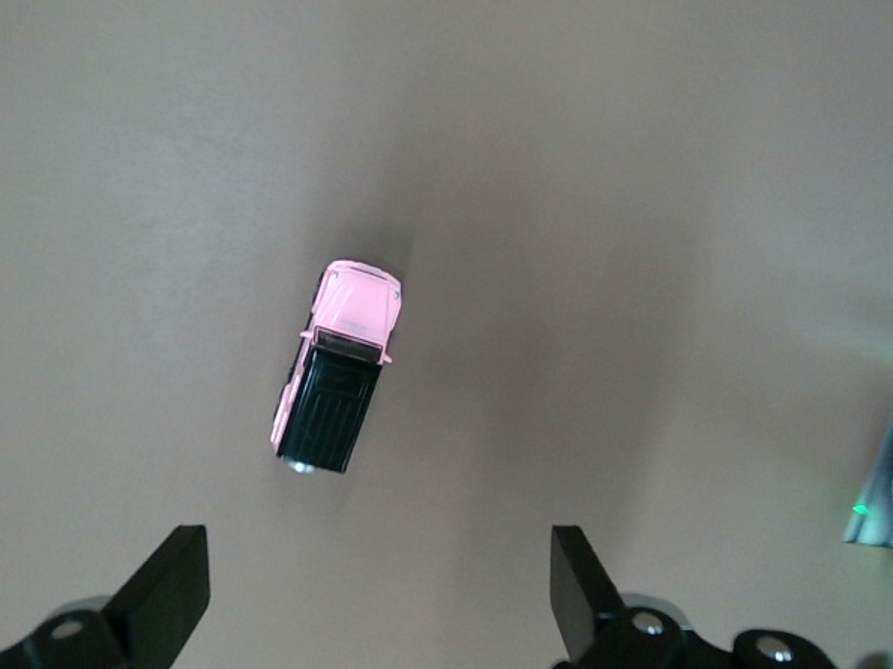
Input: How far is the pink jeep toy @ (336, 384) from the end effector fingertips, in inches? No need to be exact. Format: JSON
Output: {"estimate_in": 7}
